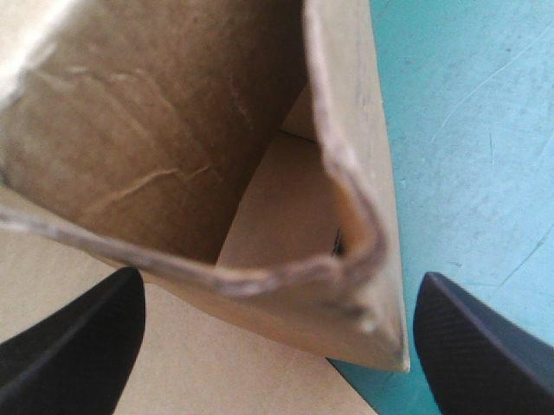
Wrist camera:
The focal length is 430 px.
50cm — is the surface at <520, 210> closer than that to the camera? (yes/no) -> yes
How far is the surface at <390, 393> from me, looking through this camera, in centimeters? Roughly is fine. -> The depth is 20cm.
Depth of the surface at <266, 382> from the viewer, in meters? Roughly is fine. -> Roughly 0.22m.
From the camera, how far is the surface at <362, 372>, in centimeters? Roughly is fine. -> 20cm or so.
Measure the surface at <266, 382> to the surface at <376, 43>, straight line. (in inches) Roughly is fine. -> Straight line: 8in.
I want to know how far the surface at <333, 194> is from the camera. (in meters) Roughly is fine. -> 0.24m or so.
